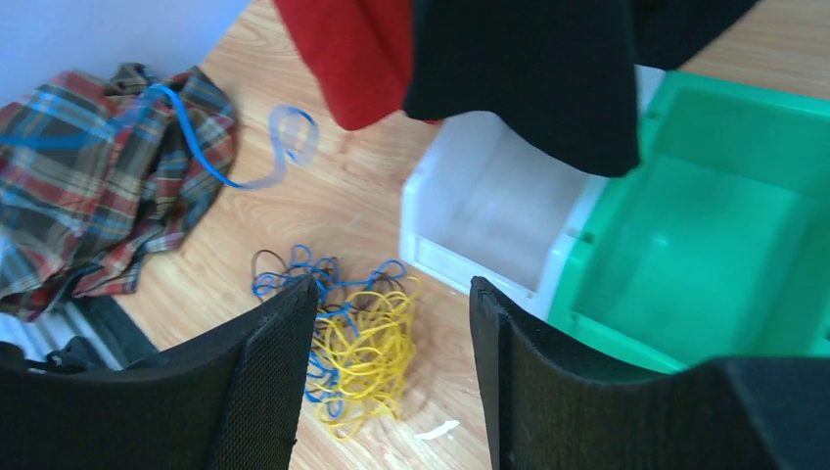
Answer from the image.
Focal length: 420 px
**Question:** The black cloth at (x=526, y=59): nearer than 5cm to the end effector's fingertips? Answer yes or no.
**Answer:** no

**Question:** Report fingertip-to-plaid cloth at (x=105, y=201) range.
**Answer:** roughly 42.8cm

**Question:** What forward advance puts the fingertips level with the red cloth at (x=349, y=33)?
**Answer:** roughly 13.8cm

**Question:** Does the red cloth at (x=349, y=33) lie left or right of the jaws?
**Answer:** left

